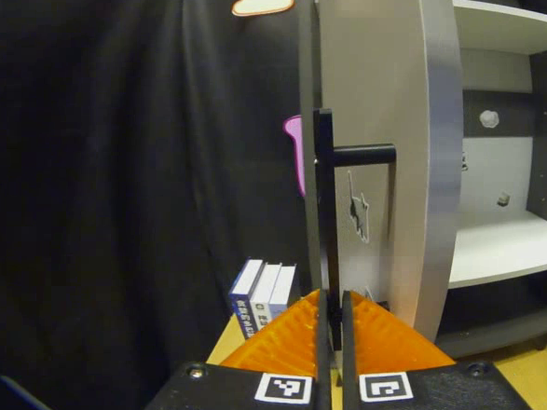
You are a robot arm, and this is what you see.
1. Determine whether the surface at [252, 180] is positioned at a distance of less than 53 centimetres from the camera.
No
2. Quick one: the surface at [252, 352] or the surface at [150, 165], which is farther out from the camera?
The surface at [150, 165]
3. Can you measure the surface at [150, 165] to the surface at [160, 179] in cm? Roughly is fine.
Roughly 5 centimetres
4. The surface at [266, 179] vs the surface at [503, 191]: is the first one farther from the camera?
Yes
